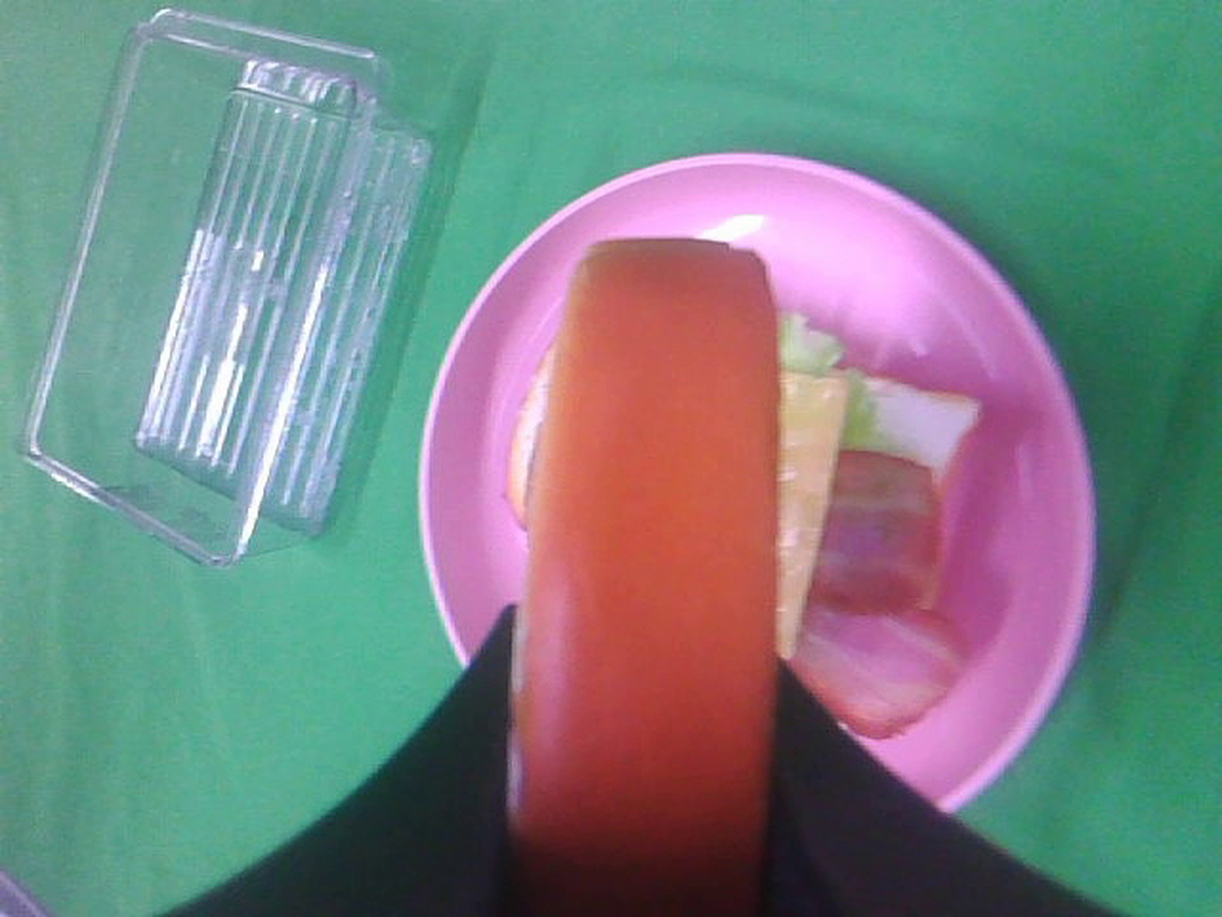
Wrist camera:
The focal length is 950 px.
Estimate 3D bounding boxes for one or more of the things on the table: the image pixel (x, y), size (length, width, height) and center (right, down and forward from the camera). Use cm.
- clear plastic container: [252, 203], [20.7, 15.2, 4.8], [-16.2, -6.6, 39.1] cm

